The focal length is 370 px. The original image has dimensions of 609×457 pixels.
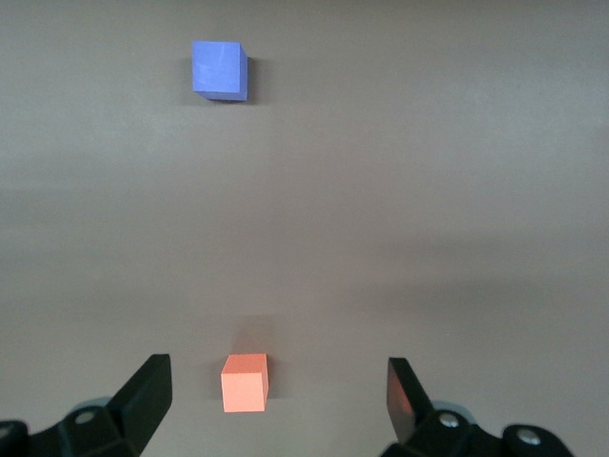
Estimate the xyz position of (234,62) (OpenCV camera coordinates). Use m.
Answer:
(-0.090, -0.209, 0.458)

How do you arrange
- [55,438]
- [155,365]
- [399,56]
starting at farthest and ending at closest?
[399,56]
[155,365]
[55,438]

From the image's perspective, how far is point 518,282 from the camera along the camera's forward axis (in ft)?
1.880

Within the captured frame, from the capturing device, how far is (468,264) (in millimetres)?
567

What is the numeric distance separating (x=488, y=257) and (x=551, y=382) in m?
0.248

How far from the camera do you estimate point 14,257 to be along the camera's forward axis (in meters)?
0.560

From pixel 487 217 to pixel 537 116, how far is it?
0.521 feet

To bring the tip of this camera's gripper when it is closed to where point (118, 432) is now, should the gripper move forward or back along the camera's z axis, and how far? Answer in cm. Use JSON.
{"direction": "back", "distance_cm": 5.4}

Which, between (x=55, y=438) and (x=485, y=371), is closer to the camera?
(x=55, y=438)

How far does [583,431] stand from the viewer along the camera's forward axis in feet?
2.036

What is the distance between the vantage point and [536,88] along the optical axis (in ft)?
1.704

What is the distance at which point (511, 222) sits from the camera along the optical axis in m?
0.555

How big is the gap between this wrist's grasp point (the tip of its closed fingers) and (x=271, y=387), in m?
0.487

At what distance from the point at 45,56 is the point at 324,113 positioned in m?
0.397

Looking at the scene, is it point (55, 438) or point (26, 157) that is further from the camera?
point (26, 157)

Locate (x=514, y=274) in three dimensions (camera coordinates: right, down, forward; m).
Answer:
(0.324, 0.070, 0.571)

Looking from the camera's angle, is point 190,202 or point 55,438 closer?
point 55,438

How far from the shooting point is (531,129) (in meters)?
0.530

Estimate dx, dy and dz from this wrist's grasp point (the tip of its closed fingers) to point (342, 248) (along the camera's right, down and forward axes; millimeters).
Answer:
(64, -31, 398)

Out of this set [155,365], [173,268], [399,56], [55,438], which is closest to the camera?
[55,438]

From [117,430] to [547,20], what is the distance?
0.654m

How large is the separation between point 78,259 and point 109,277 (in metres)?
0.054

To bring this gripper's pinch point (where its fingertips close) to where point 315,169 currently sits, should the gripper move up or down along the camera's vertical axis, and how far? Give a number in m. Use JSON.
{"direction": "up", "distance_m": 0.147}

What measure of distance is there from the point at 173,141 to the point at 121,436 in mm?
479

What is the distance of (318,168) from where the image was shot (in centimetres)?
53.9

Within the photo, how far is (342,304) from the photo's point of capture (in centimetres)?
57.8

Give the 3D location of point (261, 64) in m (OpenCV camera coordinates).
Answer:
(-0.064, -0.231, 0.511)
